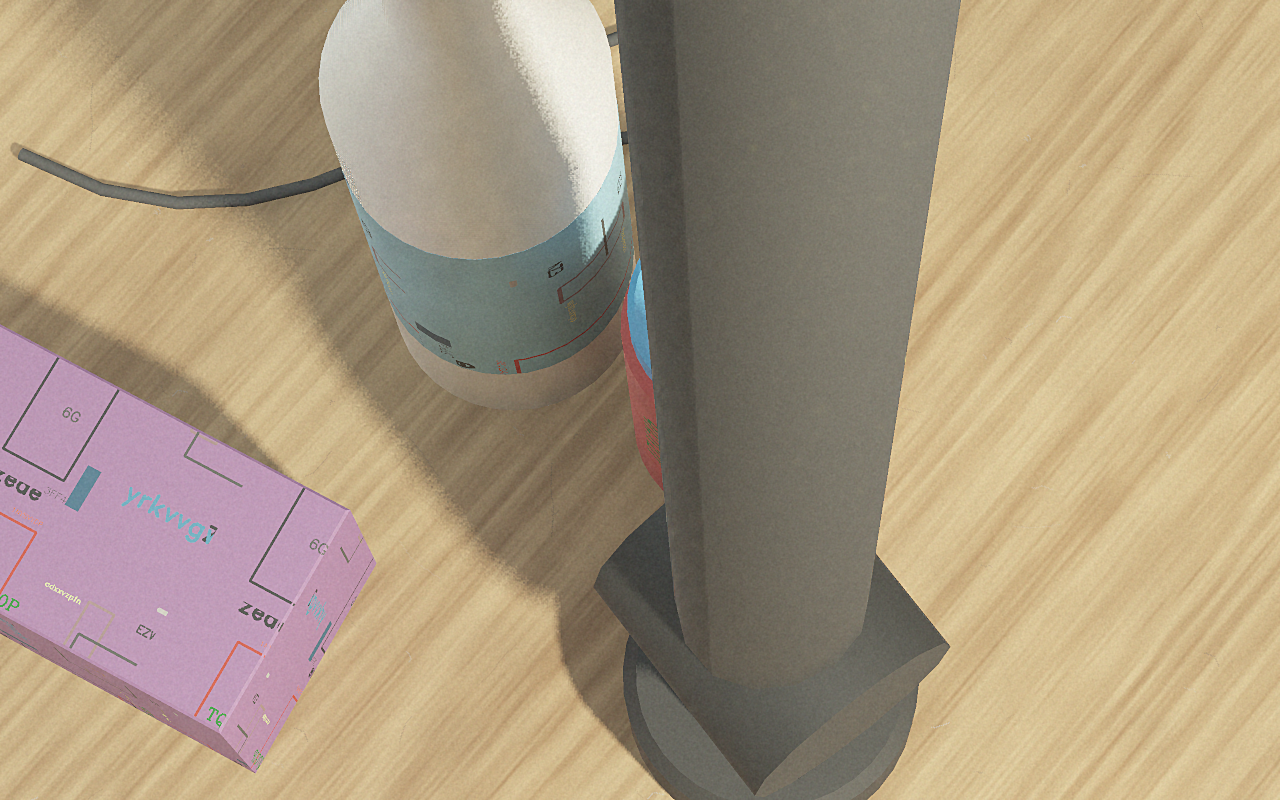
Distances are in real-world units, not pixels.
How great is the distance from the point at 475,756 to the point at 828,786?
11.1 centimetres

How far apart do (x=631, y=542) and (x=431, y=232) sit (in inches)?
3.79

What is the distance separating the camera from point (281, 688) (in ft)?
3.245

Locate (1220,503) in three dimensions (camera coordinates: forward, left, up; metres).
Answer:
(1.024, -0.176, -0.031)

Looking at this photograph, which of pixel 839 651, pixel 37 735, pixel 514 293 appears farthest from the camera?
pixel 37 735

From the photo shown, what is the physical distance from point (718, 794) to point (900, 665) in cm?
11.8

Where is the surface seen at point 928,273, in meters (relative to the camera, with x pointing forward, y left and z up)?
(1.047, -0.089, 0.039)

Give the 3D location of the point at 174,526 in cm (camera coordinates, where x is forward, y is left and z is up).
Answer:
(96.1, 13.2, -3.6)

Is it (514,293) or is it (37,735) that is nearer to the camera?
(514,293)

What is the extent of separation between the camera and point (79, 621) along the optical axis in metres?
0.955

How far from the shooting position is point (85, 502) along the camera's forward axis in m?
0.964

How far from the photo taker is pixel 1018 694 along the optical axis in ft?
3.315

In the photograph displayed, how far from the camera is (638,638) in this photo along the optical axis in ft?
2.954

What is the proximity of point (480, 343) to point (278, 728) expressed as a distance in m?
0.136

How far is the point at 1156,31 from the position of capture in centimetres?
106.6

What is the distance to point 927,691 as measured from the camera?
101.2 cm

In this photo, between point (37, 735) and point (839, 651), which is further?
point (37, 735)

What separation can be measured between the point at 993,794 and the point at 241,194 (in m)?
0.298

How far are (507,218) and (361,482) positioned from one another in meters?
0.189

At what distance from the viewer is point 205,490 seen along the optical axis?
37.95 inches

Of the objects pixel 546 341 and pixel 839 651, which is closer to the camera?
pixel 839 651

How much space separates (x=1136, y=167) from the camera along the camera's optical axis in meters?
1.054

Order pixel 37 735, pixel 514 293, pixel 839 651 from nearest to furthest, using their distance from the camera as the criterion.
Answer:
pixel 839 651
pixel 514 293
pixel 37 735
